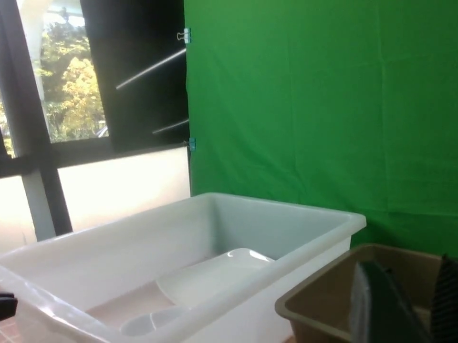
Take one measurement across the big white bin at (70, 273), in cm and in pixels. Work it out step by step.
True size ≈ 53.3 cm
Edges: (17, 319), (363, 217)
Size in the image = √((363 - 17)² + (319 - 217)²) = 361 px
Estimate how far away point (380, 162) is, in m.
0.73
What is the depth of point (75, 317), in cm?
47.4
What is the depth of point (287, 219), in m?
0.85
